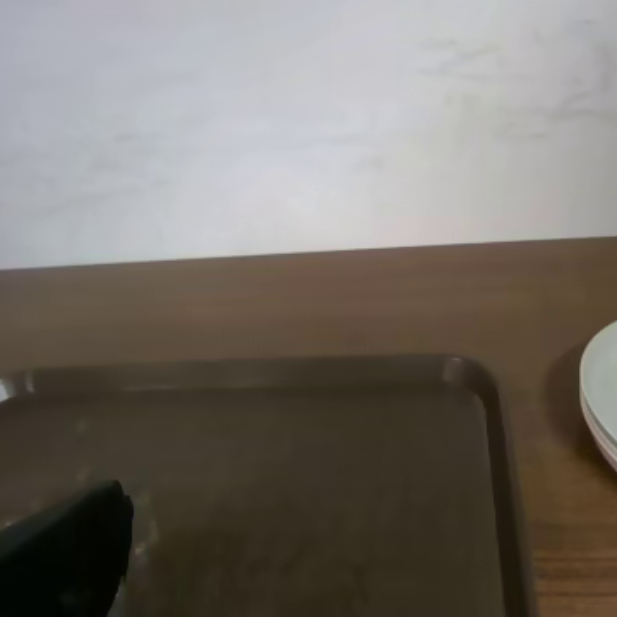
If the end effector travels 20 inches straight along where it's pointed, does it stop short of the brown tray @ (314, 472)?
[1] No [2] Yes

1

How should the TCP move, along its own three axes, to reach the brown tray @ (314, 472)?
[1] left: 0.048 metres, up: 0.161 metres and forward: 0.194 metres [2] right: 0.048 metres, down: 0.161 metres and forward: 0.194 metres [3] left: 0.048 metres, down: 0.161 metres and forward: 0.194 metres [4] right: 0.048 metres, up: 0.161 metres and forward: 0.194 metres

3

